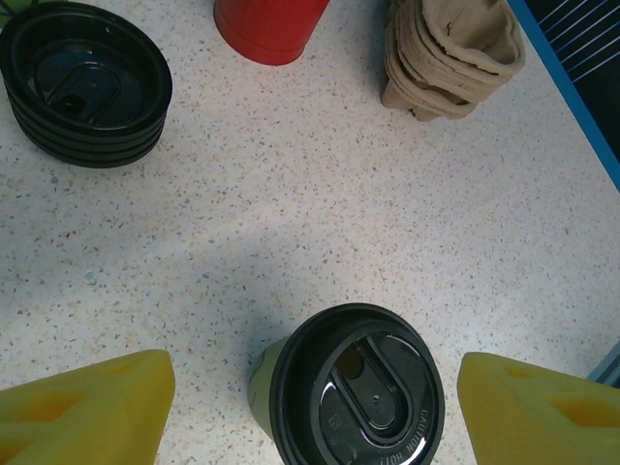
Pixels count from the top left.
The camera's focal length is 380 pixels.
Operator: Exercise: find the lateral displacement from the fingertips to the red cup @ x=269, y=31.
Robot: 4.0 centimeters left.
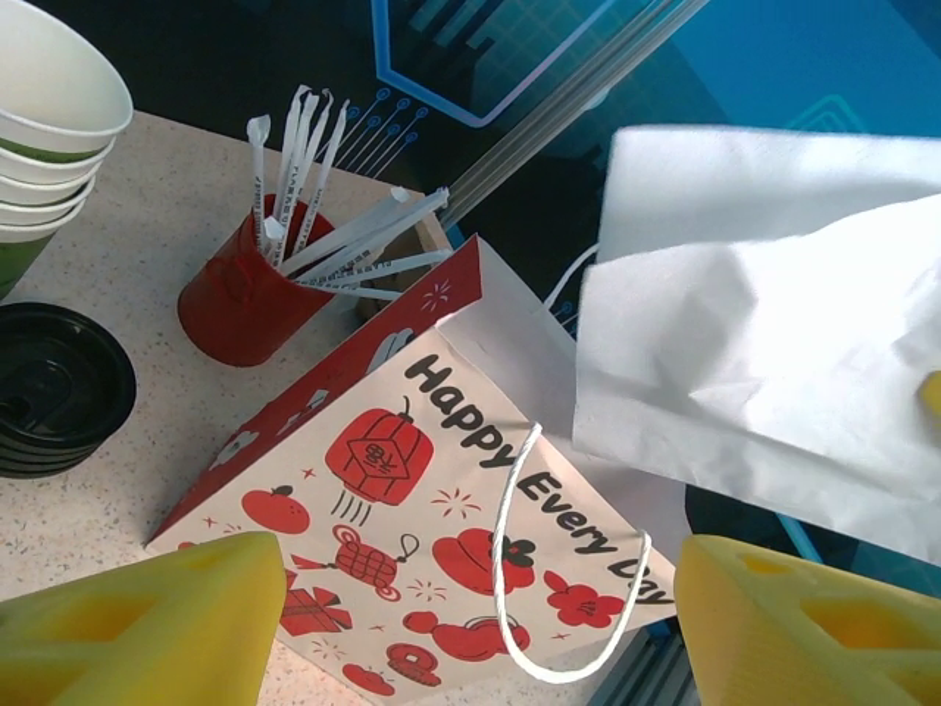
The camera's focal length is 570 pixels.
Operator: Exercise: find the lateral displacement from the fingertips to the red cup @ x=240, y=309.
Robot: 18.1 centimeters left.
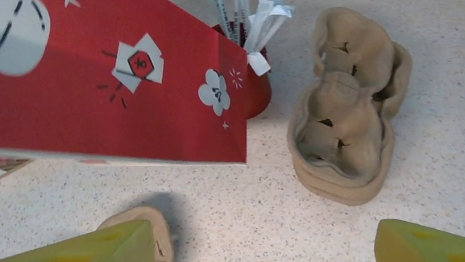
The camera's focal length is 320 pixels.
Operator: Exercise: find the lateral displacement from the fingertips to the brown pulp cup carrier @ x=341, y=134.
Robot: 9.3 centimeters right.
